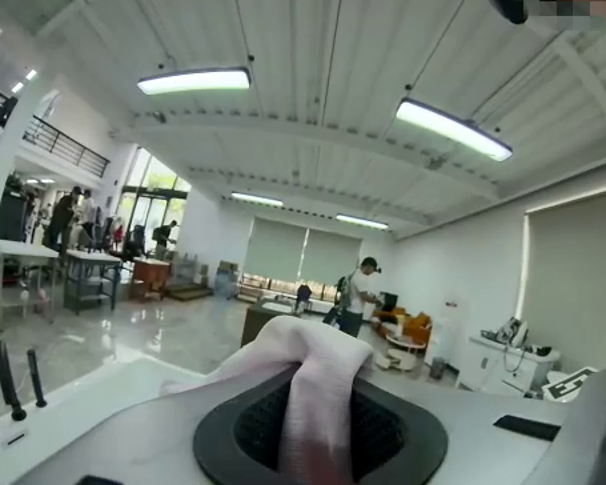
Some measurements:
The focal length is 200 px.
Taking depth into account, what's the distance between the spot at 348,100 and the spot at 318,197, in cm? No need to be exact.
~241cm
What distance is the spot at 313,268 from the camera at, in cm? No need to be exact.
479cm.
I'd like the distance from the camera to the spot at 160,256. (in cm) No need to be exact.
Depth: 443cm.
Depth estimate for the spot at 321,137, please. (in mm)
I'd say 2253mm.
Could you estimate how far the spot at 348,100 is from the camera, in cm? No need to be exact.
Looks like 183cm.
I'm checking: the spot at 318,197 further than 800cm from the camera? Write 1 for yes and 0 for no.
0
